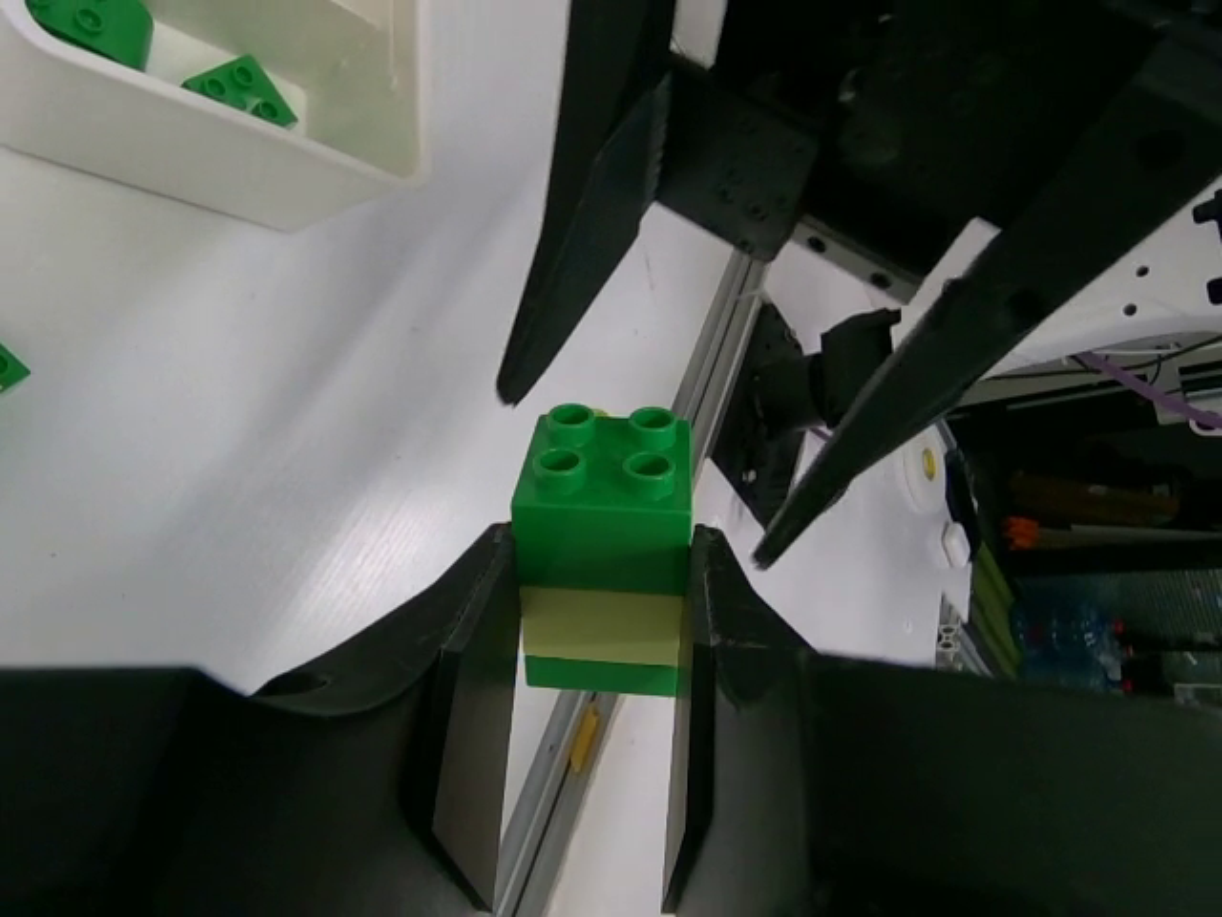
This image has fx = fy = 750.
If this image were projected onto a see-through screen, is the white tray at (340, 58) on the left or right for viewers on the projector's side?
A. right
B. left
B
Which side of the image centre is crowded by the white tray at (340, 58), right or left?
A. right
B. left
B
